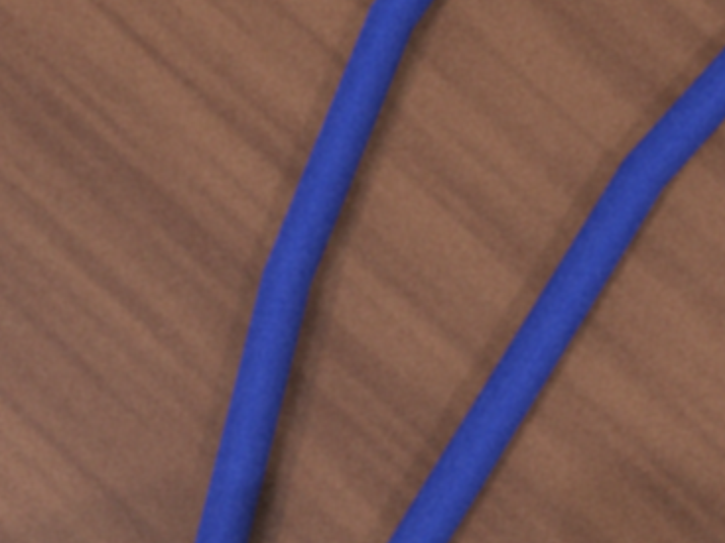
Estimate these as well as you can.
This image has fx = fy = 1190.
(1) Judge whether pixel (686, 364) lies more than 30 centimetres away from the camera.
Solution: No.
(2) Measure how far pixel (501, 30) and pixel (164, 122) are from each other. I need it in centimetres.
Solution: 4.3 centimetres.
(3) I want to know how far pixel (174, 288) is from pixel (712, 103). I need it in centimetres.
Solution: 6.7 centimetres.
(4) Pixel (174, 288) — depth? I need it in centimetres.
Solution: 14.0 centimetres.
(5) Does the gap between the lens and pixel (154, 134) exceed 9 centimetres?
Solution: Yes.
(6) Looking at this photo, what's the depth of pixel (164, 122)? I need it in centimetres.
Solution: 14.2 centimetres.
